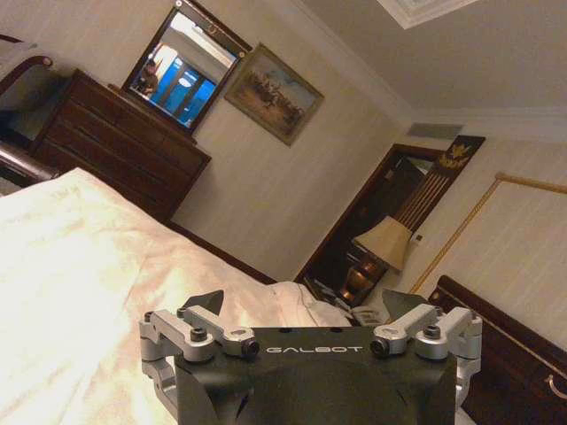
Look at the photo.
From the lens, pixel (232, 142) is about 10.8 feet away.
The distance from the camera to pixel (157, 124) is 8.8 feet.
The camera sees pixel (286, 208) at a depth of 11.9 feet.
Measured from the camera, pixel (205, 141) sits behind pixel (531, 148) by 3.2 feet.
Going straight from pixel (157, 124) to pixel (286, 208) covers 5.0 feet.
